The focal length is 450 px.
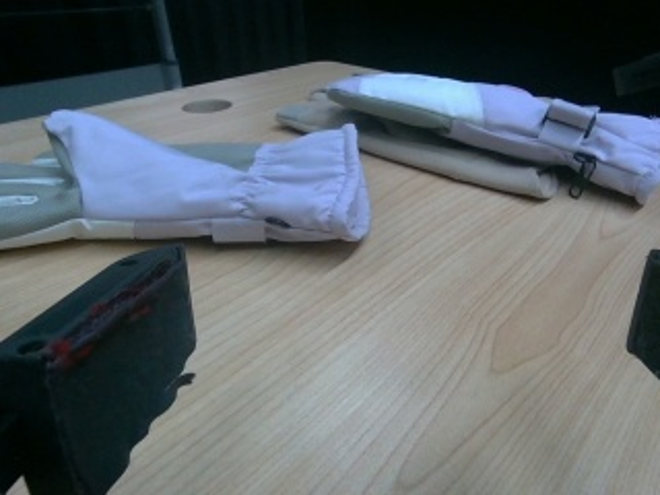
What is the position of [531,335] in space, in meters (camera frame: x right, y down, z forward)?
(0.084, 0.037, 0.180)

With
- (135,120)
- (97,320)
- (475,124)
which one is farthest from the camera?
(135,120)

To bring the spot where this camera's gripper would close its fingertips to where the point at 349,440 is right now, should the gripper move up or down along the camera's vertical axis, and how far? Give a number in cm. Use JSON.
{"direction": "down", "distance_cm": 5.5}

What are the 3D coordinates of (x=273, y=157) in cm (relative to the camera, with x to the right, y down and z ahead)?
(-3.3, -5.3, 27.1)

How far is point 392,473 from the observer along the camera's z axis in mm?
134

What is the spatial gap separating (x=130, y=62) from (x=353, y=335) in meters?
1.08

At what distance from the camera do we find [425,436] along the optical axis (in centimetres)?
14.4

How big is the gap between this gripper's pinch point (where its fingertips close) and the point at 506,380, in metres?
0.08

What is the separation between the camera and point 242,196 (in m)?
0.23

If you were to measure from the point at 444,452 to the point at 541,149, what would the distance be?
0.705 feet

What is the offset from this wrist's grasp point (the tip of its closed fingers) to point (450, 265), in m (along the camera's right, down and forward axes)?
(0.042, 0.001, 0.112)

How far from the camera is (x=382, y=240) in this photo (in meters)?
0.24

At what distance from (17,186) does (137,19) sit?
3.002 feet

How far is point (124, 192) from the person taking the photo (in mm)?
237

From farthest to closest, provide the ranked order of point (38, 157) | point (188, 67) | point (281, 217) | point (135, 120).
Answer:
point (188, 67), point (135, 120), point (38, 157), point (281, 217)

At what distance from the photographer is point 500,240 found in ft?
0.79

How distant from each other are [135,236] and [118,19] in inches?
37.68

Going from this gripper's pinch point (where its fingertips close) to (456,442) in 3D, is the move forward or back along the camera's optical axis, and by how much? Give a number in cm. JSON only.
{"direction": "forward", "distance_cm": 2.9}

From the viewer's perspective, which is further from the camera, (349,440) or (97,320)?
(349,440)

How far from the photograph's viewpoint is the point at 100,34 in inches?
38.89

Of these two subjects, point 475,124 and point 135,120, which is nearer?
point 475,124

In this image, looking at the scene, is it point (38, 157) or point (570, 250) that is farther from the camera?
point (38, 157)

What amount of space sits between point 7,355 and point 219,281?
6.45 inches

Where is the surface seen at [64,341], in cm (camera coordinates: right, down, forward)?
(-3.3, 1.2, 5.9)

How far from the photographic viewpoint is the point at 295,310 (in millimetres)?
200

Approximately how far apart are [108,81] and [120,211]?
953 mm

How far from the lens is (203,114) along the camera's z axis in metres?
0.45
